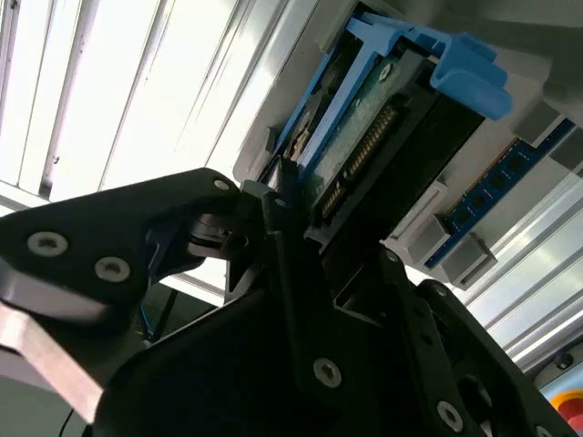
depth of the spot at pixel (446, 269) 29.0cm
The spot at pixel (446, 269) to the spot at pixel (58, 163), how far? 31.1cm
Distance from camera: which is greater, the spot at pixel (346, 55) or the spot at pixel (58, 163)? the spot at pixel (58, 163)
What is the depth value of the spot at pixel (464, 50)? 8.6cm
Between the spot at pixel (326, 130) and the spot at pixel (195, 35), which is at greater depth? the spot at pixel (195, 35)
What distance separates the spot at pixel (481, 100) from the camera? 8.5cm
